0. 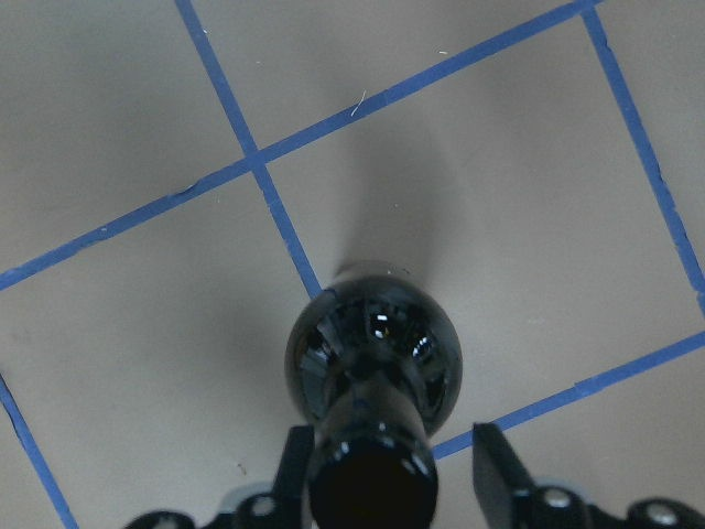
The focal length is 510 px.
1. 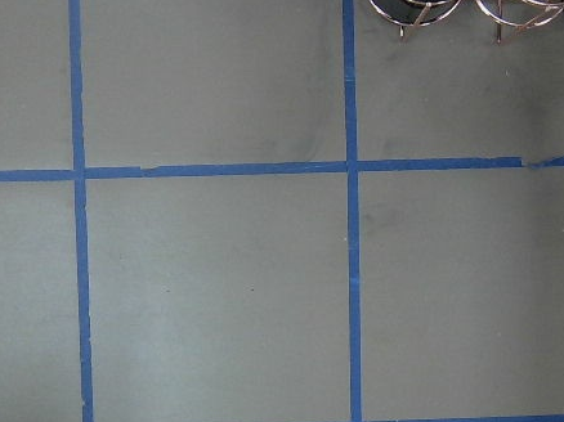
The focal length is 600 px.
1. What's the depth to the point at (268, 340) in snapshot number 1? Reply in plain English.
543 mm, roughly.
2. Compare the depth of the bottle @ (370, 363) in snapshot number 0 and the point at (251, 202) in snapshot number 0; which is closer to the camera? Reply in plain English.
the bottle @ (370, 363) in snapshot number 0
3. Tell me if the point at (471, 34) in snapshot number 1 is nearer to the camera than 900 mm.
Yes
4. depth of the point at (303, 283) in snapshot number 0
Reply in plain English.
Maybe 355 mm.
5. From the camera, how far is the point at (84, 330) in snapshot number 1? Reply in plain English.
I'd estimate 548 mm.
